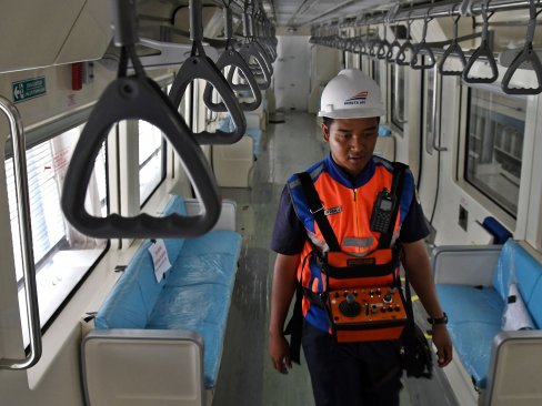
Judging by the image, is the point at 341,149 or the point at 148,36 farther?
the point at 148,36

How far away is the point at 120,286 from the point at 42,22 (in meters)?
2.29

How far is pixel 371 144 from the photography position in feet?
8.71

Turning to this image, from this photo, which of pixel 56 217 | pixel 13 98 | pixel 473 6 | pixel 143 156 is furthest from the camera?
pixel 143 156

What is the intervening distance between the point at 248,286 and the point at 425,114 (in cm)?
356

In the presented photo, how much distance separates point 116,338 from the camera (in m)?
3.37

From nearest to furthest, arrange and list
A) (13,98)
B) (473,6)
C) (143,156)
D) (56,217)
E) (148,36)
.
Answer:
(13,98) → (473,6) → (56,217) → (148,36) → (143,156)

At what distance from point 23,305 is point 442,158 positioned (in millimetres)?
4991

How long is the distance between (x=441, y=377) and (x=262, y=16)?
12.8ft

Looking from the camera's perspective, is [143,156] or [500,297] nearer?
[500,297]

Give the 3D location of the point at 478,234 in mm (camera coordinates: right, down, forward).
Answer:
(1944, 297, 5648)

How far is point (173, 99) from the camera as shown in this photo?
1608 millimetres

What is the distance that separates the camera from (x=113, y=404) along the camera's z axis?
138 inches

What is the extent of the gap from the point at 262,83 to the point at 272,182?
19.5 ft

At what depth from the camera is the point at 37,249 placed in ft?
12.4

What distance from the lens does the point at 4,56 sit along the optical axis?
1.77 meters

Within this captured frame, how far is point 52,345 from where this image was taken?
321cm

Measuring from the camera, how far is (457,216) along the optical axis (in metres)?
6.36

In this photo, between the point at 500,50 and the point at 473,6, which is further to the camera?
the point at 500,50

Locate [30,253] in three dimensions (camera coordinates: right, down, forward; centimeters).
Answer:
(-79, 17, 202)

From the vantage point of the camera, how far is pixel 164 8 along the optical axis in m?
5.28

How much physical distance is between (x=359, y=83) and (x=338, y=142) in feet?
0.93

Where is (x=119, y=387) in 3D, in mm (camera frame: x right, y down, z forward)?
(-856, 1046, 3470)
